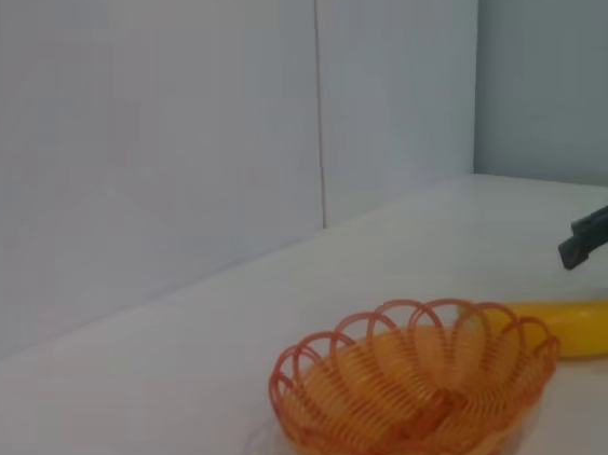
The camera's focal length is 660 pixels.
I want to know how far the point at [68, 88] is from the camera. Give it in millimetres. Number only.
484
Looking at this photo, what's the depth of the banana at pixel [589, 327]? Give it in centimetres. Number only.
44.2
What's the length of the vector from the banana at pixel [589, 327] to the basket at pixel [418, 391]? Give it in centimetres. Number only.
13.8
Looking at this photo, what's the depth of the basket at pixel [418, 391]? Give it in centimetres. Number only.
38.8
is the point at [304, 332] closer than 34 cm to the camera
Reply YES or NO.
NO
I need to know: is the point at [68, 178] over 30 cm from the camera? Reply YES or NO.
YES
